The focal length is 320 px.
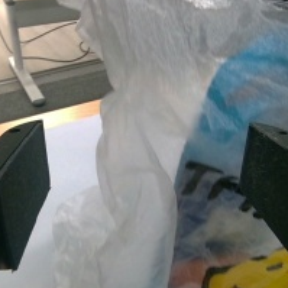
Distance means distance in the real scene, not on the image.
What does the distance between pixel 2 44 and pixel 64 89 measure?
2.163 ft

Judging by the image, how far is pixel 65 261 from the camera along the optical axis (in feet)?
0.991

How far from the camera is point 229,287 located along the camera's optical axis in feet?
0.669

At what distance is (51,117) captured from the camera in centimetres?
51.1

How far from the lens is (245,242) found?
181 millimetres

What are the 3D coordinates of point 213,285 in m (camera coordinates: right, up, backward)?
(0.045, -0.092, -0.203)

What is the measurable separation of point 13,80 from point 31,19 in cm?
34.1

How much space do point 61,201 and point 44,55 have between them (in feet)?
5.977

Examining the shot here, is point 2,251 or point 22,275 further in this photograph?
point 22,275

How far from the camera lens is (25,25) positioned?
1.662 meters

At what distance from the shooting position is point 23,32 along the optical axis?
218.9cm

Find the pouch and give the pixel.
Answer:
(287, 78)

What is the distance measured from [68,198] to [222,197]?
0.814 feet

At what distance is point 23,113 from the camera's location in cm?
151.3

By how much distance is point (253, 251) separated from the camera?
0.610 ft

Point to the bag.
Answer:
(136, 107)

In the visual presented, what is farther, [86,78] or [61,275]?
[86,78]

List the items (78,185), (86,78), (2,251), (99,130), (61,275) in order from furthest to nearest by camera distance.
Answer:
(86,78) → (99,130) → (78,185) → (61,275) → (2,251)

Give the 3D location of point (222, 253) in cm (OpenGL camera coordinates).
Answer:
(4.6, -6.5, -18.7)
